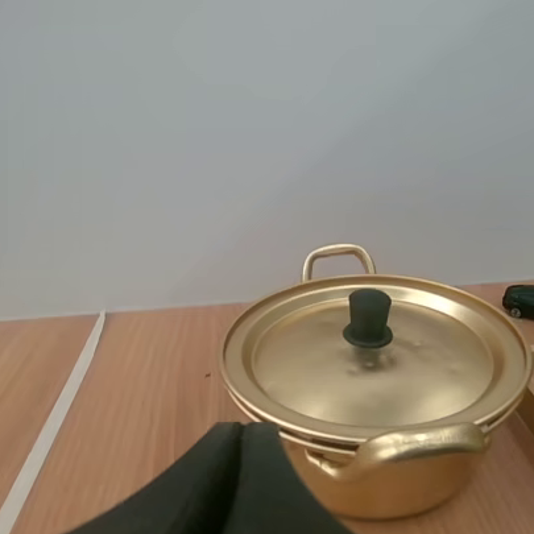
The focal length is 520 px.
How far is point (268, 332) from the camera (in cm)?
32.1
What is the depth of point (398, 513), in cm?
26.5
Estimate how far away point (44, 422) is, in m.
0.358
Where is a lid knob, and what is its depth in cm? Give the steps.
Position in the image: (368, 330)
Edges: (367, 289), (367, 347)
Size in pixels = 347 − 289 = 58 px
Real size ≈ 3.2 cm
Depth = focal length × real size / size in pixels = 520 × 3.2 / 58 = 28.7 cm
